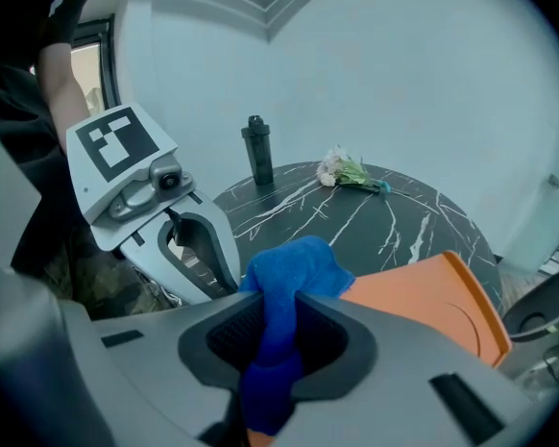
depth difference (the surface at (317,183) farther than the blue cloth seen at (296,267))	35 cm
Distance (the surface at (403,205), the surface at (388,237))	16 cm
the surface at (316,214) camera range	32 cm
